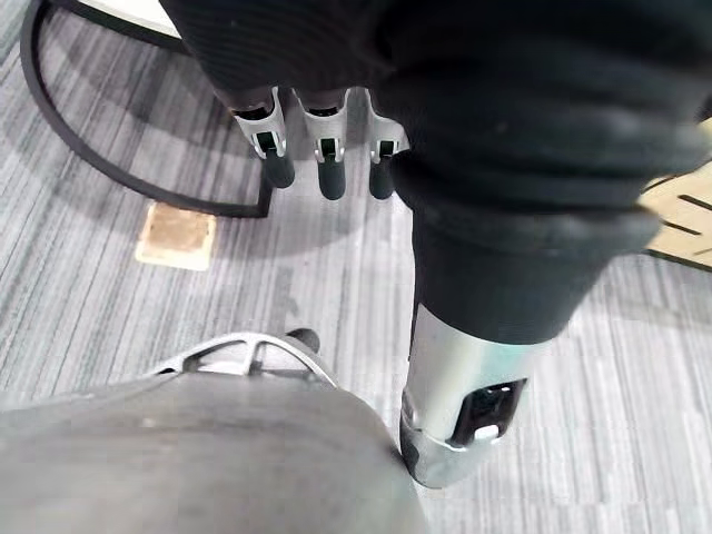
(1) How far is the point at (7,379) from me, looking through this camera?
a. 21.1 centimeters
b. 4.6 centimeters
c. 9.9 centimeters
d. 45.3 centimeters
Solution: d
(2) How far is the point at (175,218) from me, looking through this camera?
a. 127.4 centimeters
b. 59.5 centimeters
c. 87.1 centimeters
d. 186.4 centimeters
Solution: b
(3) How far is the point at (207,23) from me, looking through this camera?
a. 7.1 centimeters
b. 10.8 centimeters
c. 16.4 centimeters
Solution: a
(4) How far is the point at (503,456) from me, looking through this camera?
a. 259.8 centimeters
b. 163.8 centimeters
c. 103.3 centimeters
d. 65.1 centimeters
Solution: d
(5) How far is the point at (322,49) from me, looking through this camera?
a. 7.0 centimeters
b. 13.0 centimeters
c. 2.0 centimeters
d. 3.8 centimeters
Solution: a
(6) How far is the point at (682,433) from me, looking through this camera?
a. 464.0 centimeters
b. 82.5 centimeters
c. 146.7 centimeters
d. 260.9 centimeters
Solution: b
